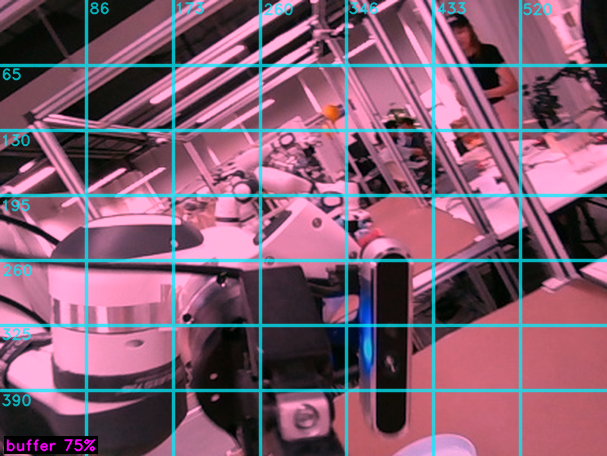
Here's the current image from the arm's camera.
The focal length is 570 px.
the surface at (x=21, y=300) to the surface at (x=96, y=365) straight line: 17 centimeters
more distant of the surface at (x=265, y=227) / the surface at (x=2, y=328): the surface at (x=2, y=328)
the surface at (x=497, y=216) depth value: 220 centimeters
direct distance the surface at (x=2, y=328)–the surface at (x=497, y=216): 202 centimeters
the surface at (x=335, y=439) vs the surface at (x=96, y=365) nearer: the surface at (x=335, y=439)
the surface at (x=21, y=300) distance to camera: 48 centimeters
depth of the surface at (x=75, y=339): 35 centimeters
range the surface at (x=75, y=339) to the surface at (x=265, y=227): 14 centimeters
